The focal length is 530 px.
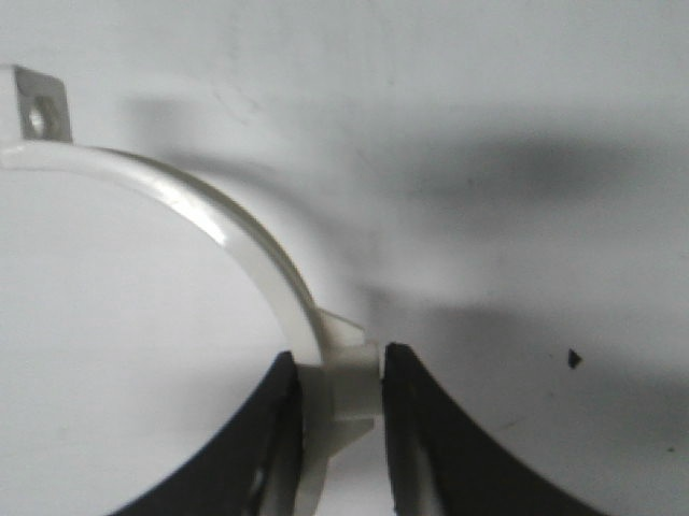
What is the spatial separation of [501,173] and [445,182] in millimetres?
17

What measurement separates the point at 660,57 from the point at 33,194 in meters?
0.190

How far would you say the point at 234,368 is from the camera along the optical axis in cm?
16.7

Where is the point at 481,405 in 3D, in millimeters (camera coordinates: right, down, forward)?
(44, 50, 167)

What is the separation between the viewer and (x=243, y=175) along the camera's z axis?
159 mm

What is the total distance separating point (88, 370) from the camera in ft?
0.552

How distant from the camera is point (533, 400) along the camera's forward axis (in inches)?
6.54

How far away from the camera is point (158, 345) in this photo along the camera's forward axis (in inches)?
6.57

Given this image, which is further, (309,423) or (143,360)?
(143,360)

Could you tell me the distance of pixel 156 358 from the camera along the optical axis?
6.59 inches

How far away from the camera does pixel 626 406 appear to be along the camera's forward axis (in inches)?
6.52

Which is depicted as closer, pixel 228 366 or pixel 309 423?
pixel 309 423

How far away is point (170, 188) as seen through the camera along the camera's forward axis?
0.105m

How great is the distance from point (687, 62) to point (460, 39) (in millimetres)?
66

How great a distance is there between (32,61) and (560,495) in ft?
0.565

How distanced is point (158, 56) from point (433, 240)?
0.321ft

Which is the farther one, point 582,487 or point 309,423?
point 582,487

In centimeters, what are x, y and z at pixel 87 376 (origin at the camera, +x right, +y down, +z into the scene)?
(-8.0, 4.1, 16.8)

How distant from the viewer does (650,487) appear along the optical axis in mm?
168

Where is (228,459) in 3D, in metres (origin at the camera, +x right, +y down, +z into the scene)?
(-0.015, 0.029, 0.073)

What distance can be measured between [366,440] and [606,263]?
0.091 m
